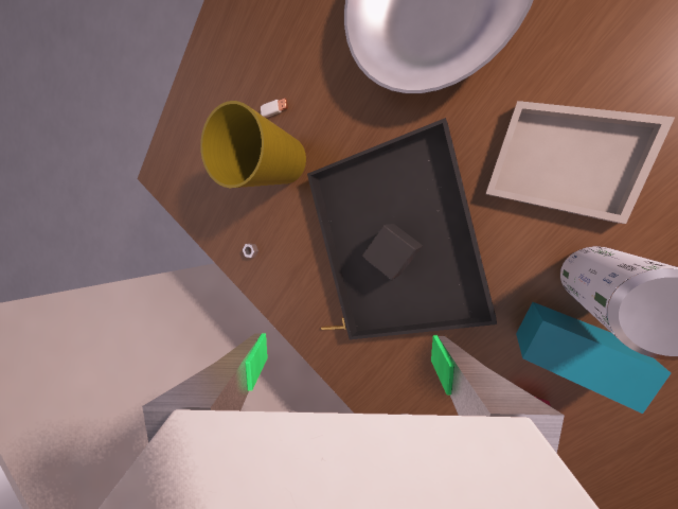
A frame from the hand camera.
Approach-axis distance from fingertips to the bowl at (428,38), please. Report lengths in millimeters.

226 millimeters

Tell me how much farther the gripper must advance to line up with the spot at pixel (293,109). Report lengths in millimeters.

292 millimeters

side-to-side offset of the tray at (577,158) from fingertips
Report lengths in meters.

0.210 meters right

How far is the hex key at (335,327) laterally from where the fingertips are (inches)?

0.7 inches left

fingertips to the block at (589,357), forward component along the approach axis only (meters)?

0.085 meters

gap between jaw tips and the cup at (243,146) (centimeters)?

32.0 centimeters

